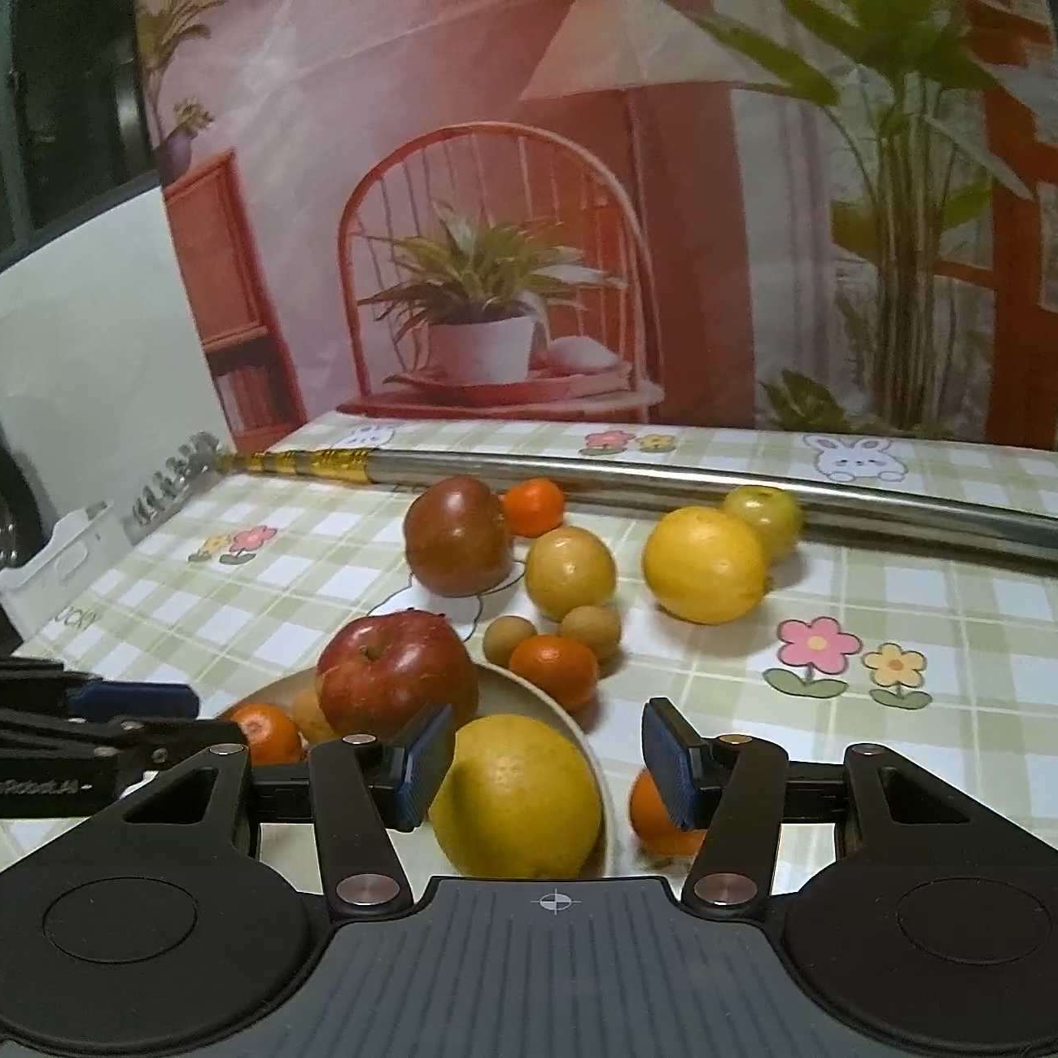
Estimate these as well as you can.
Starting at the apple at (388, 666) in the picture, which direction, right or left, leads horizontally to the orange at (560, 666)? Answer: right
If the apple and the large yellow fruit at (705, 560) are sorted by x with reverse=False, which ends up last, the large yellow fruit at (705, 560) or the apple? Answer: the large yellow fruit
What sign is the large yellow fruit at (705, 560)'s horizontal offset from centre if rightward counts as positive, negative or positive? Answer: positive
